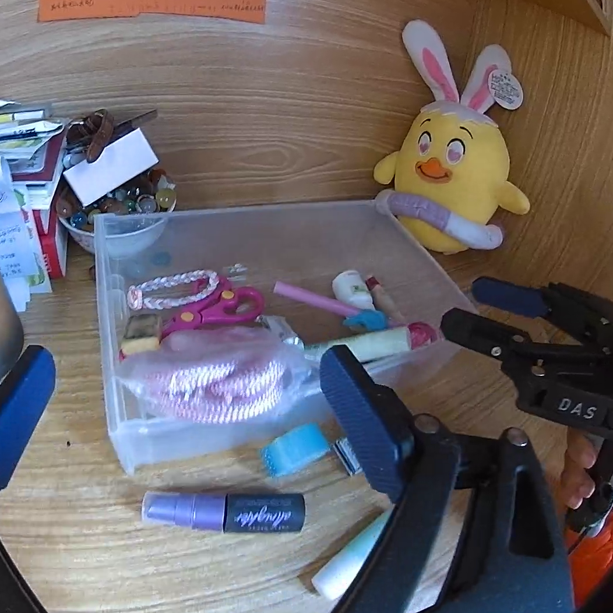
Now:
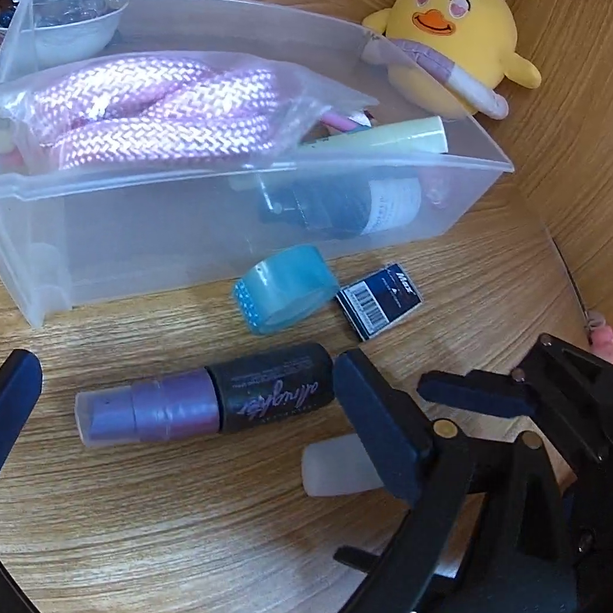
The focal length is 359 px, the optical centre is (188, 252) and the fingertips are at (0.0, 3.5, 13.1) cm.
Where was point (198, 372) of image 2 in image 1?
[221, 495]
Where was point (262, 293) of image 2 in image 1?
[277, 457]
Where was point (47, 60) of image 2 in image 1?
[115, 256]
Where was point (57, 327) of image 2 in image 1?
[144, 475]
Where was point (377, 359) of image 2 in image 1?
[355, 489]
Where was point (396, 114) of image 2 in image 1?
[398, 264]
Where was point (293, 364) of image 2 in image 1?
[278, 500]
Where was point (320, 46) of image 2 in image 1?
[335, 220]
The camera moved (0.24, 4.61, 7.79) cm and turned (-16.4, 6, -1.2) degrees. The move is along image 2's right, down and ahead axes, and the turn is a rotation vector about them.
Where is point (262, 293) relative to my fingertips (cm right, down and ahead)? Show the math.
In image 1: (277, 457)
Lens distortion: too large to triangulate
Depth ≈ 12.3 cm
Right of the camera = (x - centre x) × depth / focal length = (262 - 188) × 12.3 / 359 = 2.5 cm
Down from the camera = (y - centre y) × depth / focal length = (293 - 252) × 12.3 / 359 = 1.4 cm
From the fingertips = (right, down, depth) - fingertips = (2.5, 1.4, 12.3) - (0.0, 3.5, 13.1) = (2.5, -2.1, -0.8) cm
Would the fingertips close on that exact spot? no
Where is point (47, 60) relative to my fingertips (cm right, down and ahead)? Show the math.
In image 1: (115, 256)
Lens distortion: too large to triangulate
Depth ≈ 19.4 cm
Right of the camera ≈ -9.0 cm
Down from the camera ≈ -12.4 cm
From the fingertips = (right, down, depth) - fingertips = (-9.0, -12.4, 19.4) - (0.0, 3.5, 13.1) = (-9.0, -15.9, 6.3) cm
Would the fingertips close on that exact spot? no
